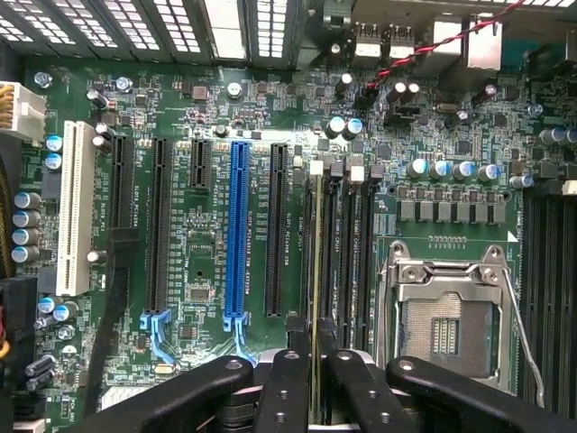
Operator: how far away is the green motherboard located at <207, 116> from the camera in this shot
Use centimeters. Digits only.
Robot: 19.2
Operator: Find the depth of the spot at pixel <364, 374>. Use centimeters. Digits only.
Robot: 9.7
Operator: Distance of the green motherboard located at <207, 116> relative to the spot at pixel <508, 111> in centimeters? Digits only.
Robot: 17.1
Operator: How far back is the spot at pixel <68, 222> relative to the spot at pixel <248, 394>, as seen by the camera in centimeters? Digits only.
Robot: 7.9
